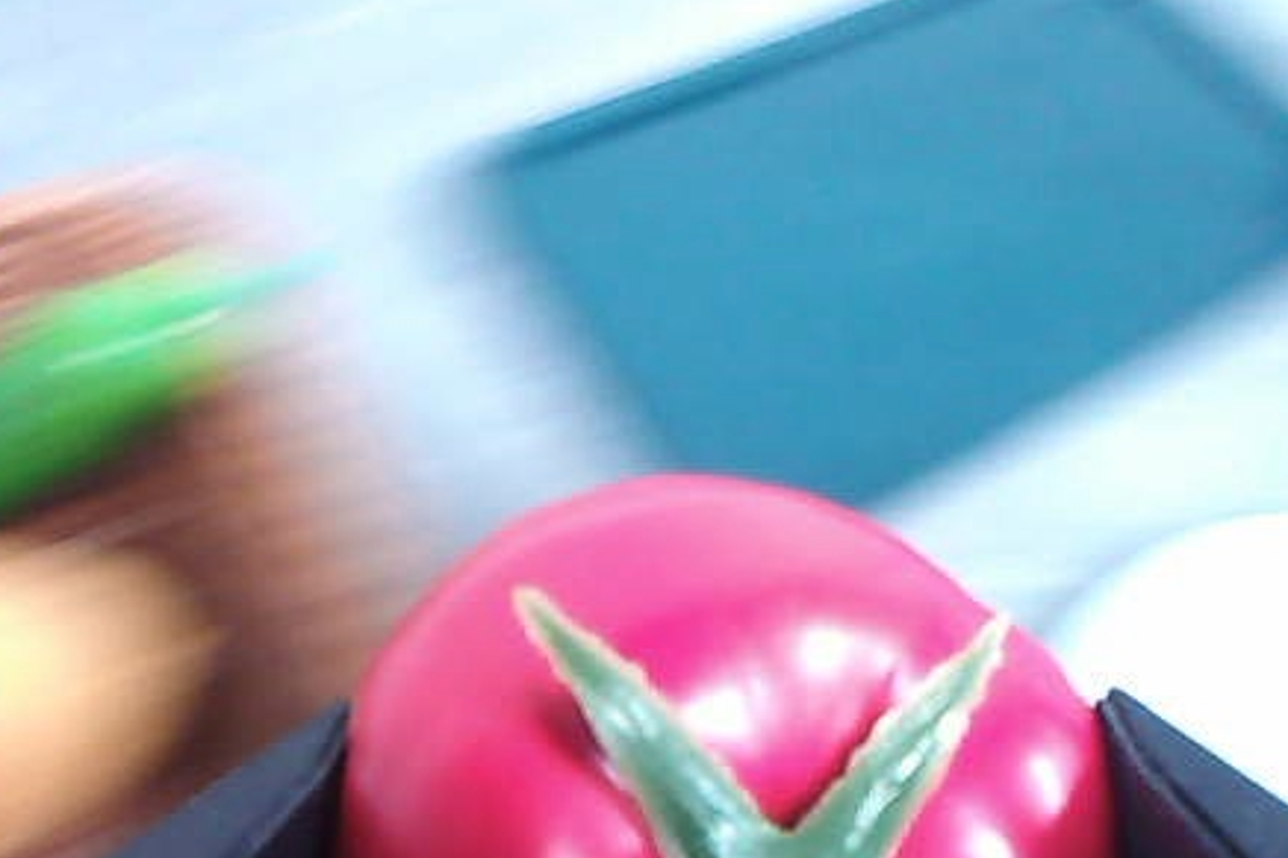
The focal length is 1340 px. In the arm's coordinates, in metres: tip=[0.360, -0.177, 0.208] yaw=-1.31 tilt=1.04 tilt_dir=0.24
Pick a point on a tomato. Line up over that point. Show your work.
Tomato: pixel (729, 812)
Spot straight below the gripper: (746, 736)
Offset right in the picture ≈ -0.002 m
Offset up in the picture ≈ -0.016 m
Picture right, in the arm's axes = (cos(yaw), sin(yaw)) = (cos(-1.31), sin(-1.31)) = (0.258, -0.966)
Picture up, in the arm's axes = (-sin(yaw), cos(yaw)) = (0.966, 0.258)
Move = offset right · picture right + offset up · picture up = -0.002 · (0.258, -0.966) + (-0.016) · (0.966, 0.258) = (-0.016, -0.002) m
Goal = tip + move = (0.360, -0.177) + (-0.016, -0.002) = (0.344, -0.179) m
Distance to move = √((-0.016)² + (-0.002)²) = 0.016 m
Lined up to begin with (within 0.02 m)? 0.016 < 0.02, so yes
